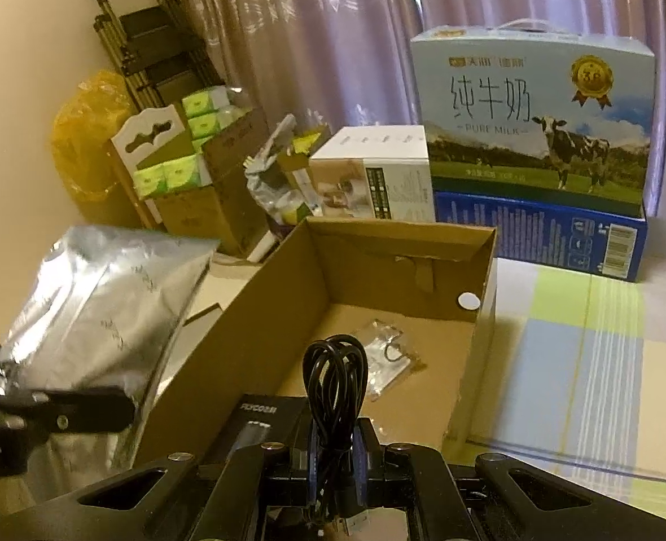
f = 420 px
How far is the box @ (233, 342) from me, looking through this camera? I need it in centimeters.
37.4 centimeters.
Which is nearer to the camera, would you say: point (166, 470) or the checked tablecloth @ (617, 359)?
Point (166, 470).
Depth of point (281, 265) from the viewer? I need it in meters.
0.431 meters.
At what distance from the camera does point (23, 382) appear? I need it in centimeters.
14.8 centimeters.
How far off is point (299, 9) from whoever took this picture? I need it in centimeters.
132.8 centimeters.
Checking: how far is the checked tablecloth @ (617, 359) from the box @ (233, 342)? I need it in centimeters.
39.4 centimeters.
